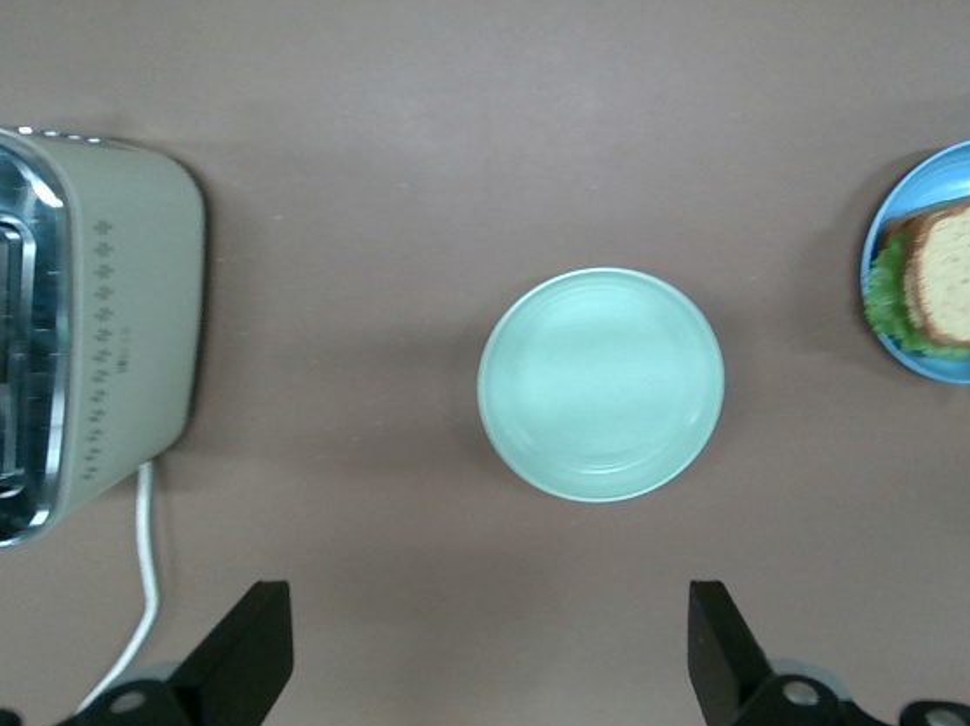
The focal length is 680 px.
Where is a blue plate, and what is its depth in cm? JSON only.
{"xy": [601, 368], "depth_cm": 56.8}
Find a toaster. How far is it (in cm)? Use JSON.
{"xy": [86, 223], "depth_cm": 38.3}
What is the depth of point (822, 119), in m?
0.54
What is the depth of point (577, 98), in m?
0.53
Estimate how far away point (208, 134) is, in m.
0.53
